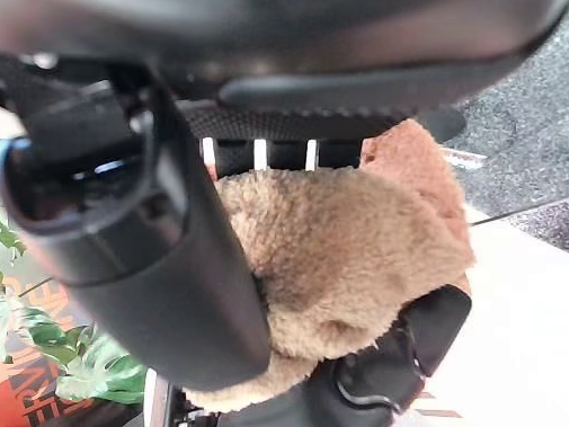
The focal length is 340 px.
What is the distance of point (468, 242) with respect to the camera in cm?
11.2

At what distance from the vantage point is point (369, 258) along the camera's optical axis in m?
0.087

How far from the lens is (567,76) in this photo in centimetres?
48.9

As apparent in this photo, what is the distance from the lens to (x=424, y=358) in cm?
10.3

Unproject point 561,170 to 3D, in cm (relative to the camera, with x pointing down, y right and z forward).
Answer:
(-6.1, 39.3, 51.8)

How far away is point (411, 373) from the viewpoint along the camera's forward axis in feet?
0.336

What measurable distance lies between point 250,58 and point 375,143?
3.59 inches

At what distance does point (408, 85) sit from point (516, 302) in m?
0.704

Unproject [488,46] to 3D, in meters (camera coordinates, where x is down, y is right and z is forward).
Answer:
(-0.024, 0.029, 0.052)

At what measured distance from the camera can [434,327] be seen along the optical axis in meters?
0.105

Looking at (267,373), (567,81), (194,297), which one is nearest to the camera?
(194,297)

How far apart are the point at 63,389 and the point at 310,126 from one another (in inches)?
34.55

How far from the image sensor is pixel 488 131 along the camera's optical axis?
1.876ft

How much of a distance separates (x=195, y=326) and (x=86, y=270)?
0.027 m

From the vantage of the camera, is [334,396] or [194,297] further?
[334,396]

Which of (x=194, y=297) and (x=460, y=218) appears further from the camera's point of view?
(x=460, y=218)

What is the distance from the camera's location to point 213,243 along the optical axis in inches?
2.74

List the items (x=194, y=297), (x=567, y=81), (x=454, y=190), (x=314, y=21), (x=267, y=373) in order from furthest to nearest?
(x=567, y=81) > (x=454, y=190) > (x=267, y=373) > (x=194, y=297) > (x=314, y=21)

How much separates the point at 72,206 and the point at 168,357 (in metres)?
0.042

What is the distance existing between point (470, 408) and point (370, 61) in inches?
35.06

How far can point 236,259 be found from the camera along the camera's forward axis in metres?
0.079

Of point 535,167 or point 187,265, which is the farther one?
point 535,167

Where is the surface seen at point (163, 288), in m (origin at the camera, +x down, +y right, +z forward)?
(0.015, -0.024, 0.065)
